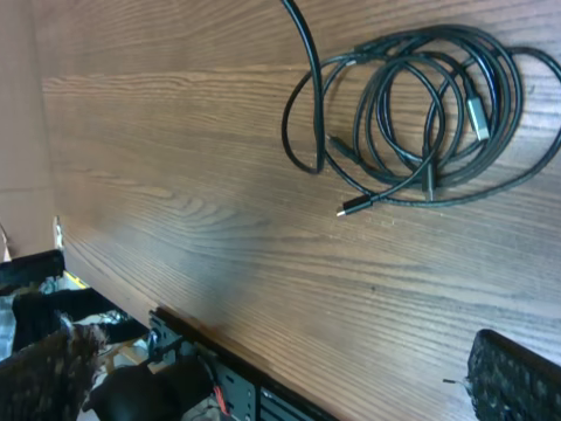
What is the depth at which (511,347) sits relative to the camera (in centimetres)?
8.0

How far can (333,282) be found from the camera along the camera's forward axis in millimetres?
385

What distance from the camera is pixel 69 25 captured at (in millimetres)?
662

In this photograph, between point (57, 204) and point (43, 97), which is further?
point (57, 204)

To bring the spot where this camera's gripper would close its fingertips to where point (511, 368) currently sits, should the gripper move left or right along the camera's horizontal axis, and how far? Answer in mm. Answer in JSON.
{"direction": "right", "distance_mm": 46}

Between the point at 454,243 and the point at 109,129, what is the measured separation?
56.6 centimetres

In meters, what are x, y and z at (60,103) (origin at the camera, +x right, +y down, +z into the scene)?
(-0.432, -0.210, 0.746)

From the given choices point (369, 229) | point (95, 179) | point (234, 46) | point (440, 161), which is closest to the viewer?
point (440, 161)

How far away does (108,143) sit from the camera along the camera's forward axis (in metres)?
0.64

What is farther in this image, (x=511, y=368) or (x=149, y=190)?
(x=149, y=190)

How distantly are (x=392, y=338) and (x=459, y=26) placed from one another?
0.27 m

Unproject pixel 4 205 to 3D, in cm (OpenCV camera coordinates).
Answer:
(-57.0, -1.1, 78.6)

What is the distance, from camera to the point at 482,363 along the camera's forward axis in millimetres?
89

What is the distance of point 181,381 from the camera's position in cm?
47.7

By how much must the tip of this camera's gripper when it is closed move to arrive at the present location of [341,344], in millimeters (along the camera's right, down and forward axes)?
(62, 104, 297)

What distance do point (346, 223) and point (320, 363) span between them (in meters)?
0.17

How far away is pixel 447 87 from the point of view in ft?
0.92

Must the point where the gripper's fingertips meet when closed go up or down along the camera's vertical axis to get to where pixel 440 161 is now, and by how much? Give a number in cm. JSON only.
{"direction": "up", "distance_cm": 7.2}

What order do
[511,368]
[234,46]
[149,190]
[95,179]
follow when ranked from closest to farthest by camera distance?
[511,368], [234,46], [149,190], [95,179]

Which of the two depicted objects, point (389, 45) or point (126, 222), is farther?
point (126, 222)

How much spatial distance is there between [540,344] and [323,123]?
0.809 feet

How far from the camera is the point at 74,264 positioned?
863 millimetres

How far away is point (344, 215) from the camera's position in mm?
361

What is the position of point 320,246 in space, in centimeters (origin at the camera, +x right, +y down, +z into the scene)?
(4.1, 3.6, 38.6)

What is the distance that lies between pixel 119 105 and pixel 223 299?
345mm

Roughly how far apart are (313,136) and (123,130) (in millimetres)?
373

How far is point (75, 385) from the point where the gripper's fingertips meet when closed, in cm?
4.8
